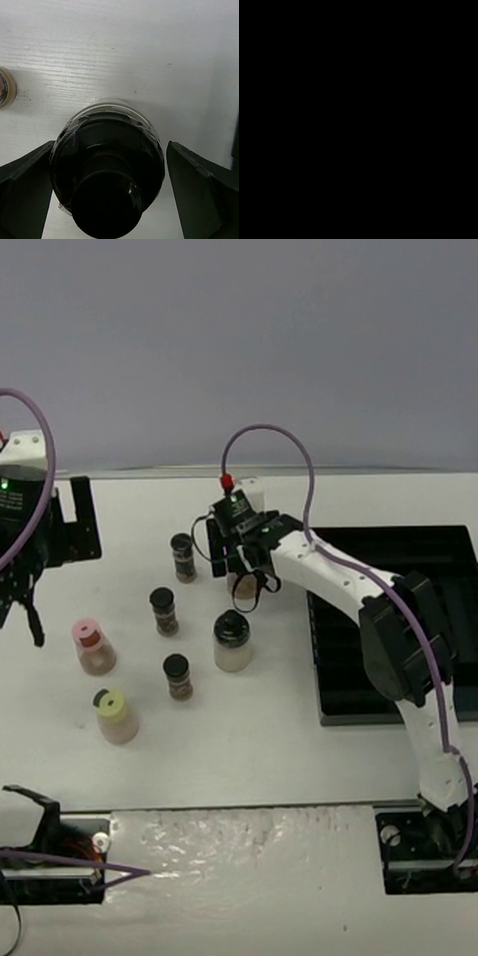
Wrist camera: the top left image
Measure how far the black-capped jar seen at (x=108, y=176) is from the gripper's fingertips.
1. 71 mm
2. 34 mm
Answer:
1
